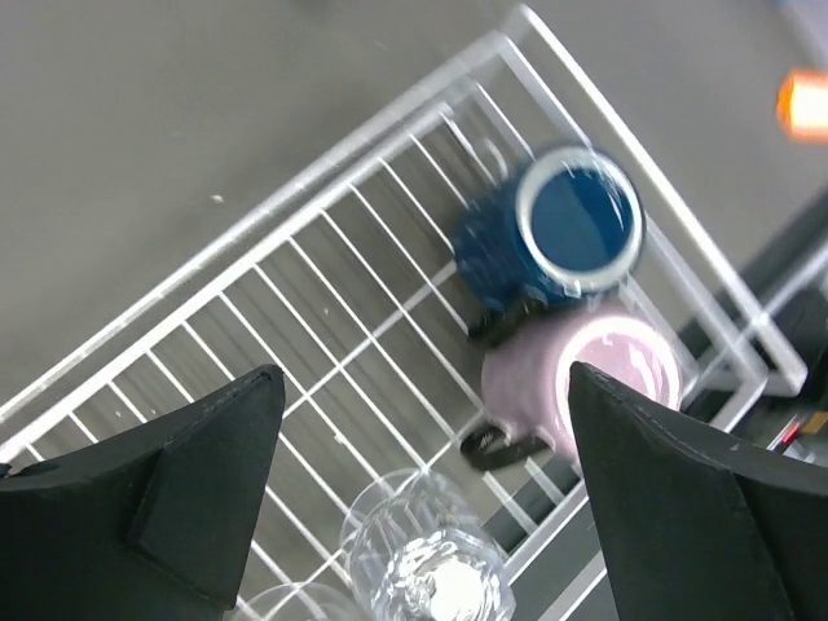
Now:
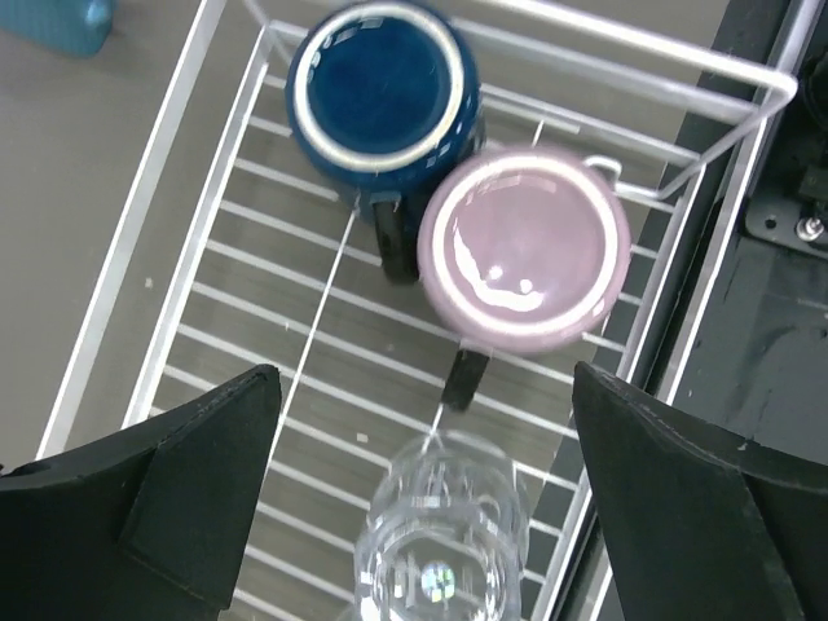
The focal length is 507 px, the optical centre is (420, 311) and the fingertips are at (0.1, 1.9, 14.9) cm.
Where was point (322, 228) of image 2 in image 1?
[416, 251]
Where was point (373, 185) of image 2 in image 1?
[536, 281]
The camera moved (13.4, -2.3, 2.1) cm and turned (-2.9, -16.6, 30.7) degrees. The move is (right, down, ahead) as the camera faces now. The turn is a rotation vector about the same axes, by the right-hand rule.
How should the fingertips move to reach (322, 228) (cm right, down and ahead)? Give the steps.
Match in image 1: (416, 251)
Lens distortion: small
With the camera's turn undone = (416, 251) rotated by (2.9, 16.6, -30.7) degrees = (521, 195)
Parallax in x = 521 - 322 = 199 px
Pixels from centre = 521 - 420 = 101 px
Depth = (focal length · move right - pixels from centre · move ahead) / parallax = (507 · 13.4 - 101 · 2.1) / 199 = (6793.8 - 212.1) / 199 = 6581.7 / 199 = 33.1 cm
Right of the camera = (x - centre x) · depth / focal length = (322 - 420) · 33.1 / 507 = -6.4 cm
Down from the camera = (y - centre y) · depth / focal length = (228 - 311) · 33.1 / 507 = -5.4 cm
From the fingertips = (right, down, depth) - fingertips = (-6.4, -5.4, 33.1) - (0.1, 1.9, 14.9) = (-6.5, -7.3, 18.2) cm
Between the fingers? no
